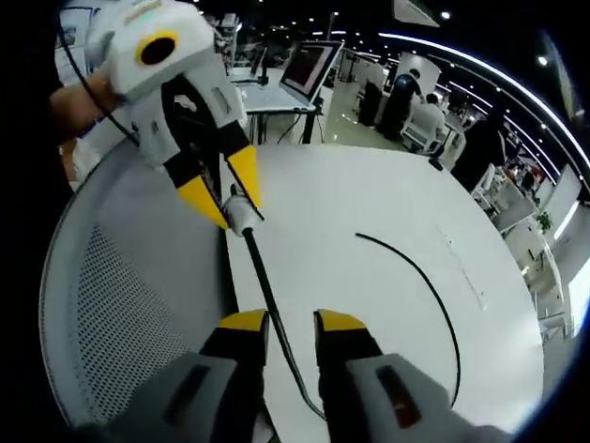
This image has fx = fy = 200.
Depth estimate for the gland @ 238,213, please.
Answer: 14.0 centimeters
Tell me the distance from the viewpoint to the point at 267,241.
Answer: 37.0 centimeters
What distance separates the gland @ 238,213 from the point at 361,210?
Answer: 39.7 centimeters
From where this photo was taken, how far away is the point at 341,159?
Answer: 65.0 centimeters
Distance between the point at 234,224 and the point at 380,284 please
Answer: 31.4 centimeters
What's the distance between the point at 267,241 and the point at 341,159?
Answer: 43.4 centimeters
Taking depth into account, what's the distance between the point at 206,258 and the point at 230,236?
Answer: 7.6 centimeters
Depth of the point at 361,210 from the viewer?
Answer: 47.7 centimeters
